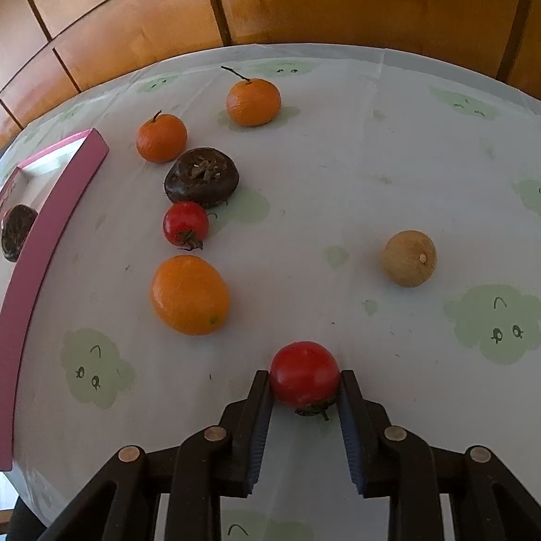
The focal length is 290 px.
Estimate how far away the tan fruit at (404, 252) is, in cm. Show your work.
Actual size ≈ 2.5 cm
Opposite edges: (390, 238), (429, 277)
Size in the image = sqrt((429 - 390)^2 + (277 - 238)^2) = 55 px
Depth = focal length * actual size / size in the image = 290 * 2.5 / 55 = 13.2 cm
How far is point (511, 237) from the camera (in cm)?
14.3
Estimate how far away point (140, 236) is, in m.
0.160
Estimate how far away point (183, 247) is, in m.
0.148
